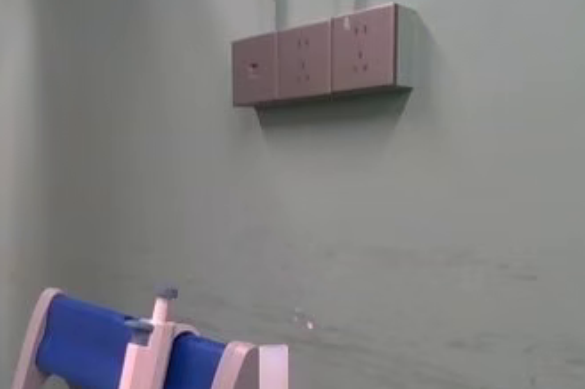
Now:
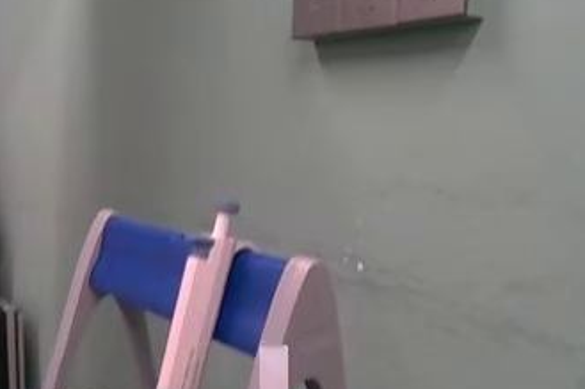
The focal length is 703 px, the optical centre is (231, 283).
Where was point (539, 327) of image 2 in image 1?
[482, 384]
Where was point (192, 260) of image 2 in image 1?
[132, 346]
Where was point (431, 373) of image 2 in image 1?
out of view
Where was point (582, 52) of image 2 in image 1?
[504, 120]
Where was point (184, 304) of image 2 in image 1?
out of view
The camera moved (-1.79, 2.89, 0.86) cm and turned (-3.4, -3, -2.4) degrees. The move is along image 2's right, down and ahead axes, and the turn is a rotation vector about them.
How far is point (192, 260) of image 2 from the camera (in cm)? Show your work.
Same point in image 1: (132, 346)
Lens distortion: small
Corrected for the turn = (132, 346) rotated by (3.4, 3, 2.4) degrees = (168, 300)
Parallax in y = 300 − 260 = 40 px
Pixels from centre = 300 − 283 = 17 px
Depth = (focal length × move down − pixels from centre × move ahead) ÷ parallax = (703 × 2.89 − 17 × 0.86) ÷ 40 = (2031.67 − 14.62) ÷ 40 = 2017.05 ÷ 40 = 50.4 cm
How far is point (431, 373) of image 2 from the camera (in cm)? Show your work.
Same point in image 1: out of view, so can't triangulate
Depth ≈ 83.2 cm
